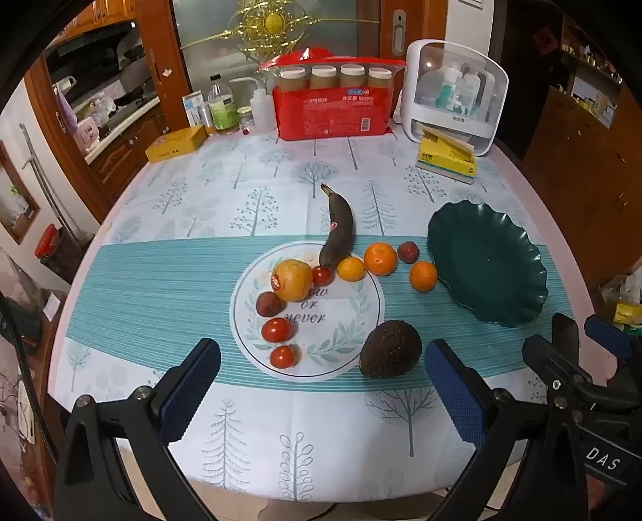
the surface at (353, 218) depth estimate ... 395 mm
foreground pick, the surface at (306, 136) vs the surface at (403, 307) ... the surface at (403, 307)
the surface at (222, 94) depth value ... 524 mm
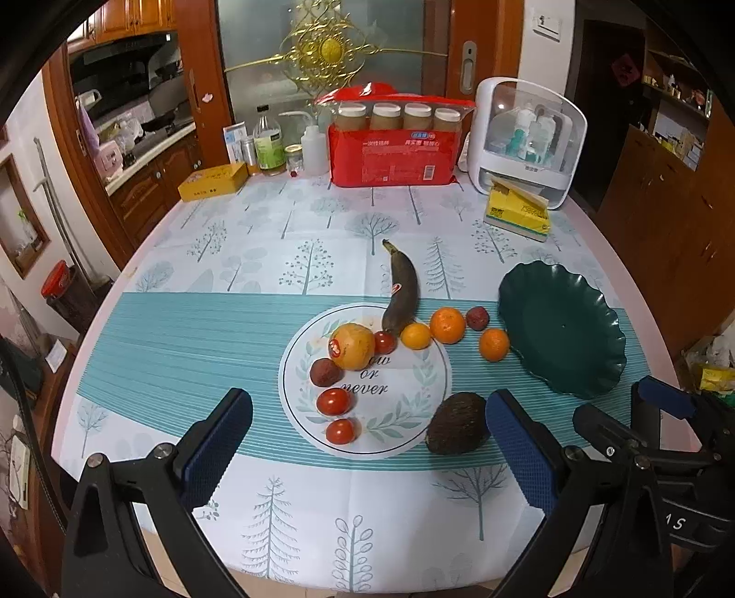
the surface at (325, 246) depth estimate ... 461 mm
foreground pick, the surface at (356, 533) vs the surface at (328, 453) ... the surface at (356, 533)
the surface at (168, 162) depth value ... 1231 mm
